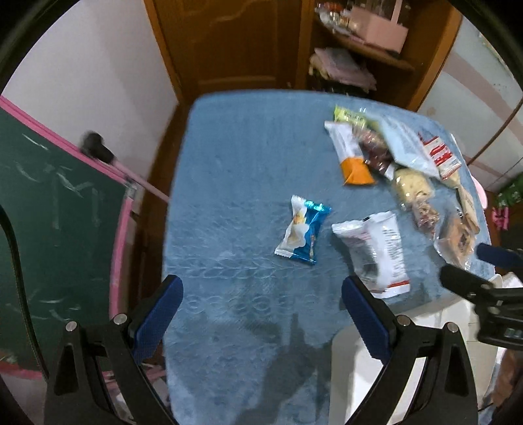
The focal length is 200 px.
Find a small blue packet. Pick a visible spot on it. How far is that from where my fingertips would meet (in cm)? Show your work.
Where the fingertips would meet: at (259, 274), depth ≈ 13.1 cm
Small blue packet: at (300, 236), depth ≈ 22.8 cm
Forward = object depth − fingertip depth = 22.8 − 13.1 = 9.7 cm
Right of the fingertips ≈ 4.7 cm
Down from the fingertips ≈ -1.8 cm
Total distance = √(forward² + right² + down²) = √(9.7² + 4.7² + (-1.8)²) = 10.9 cm
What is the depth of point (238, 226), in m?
0.257
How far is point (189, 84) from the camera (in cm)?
112.6
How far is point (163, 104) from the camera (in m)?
1.052
